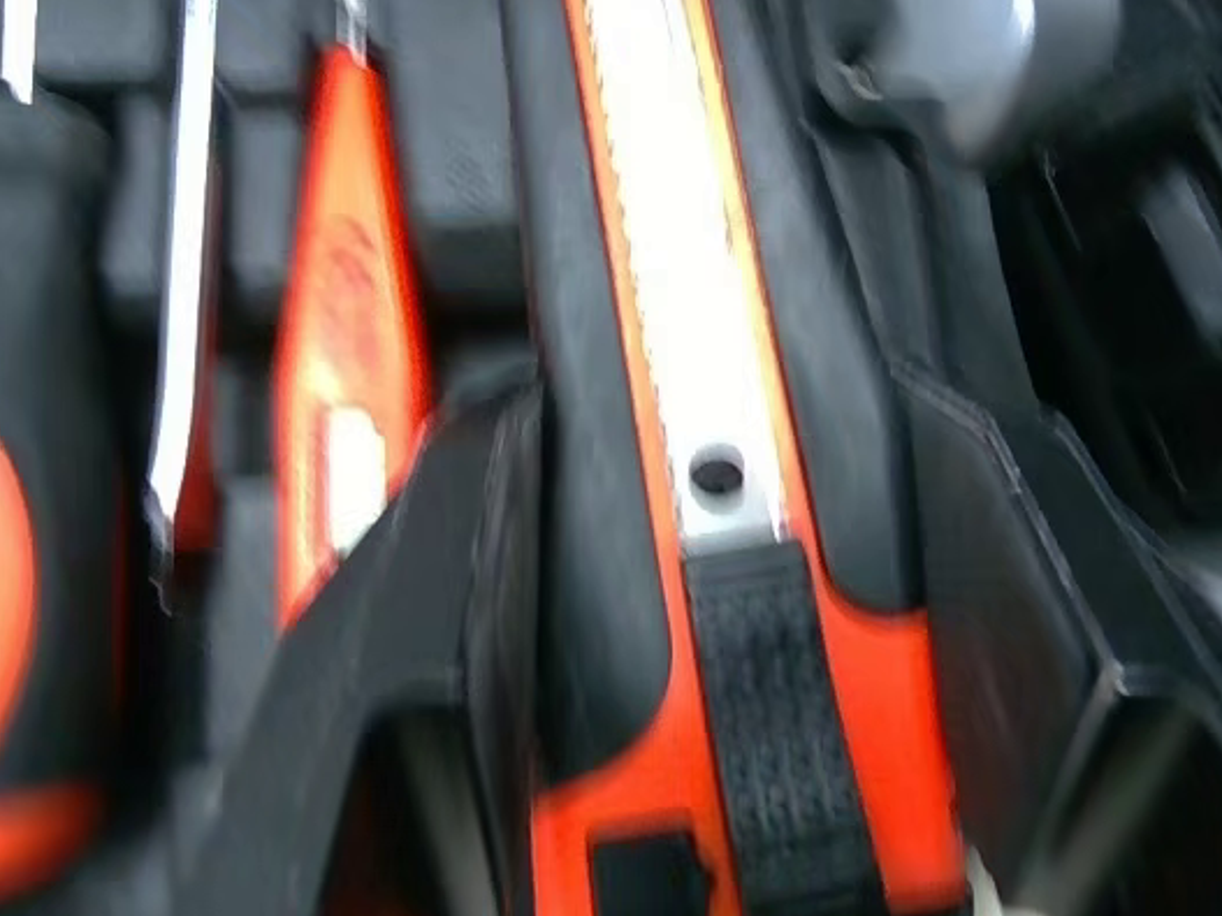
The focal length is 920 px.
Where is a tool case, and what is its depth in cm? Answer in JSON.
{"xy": [1077, 504], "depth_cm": 6.9}
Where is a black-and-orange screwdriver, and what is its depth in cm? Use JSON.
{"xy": [351, 342], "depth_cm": 10.9}
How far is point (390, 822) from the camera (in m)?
0.060
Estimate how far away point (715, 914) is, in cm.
7.7
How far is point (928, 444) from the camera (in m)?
0.086
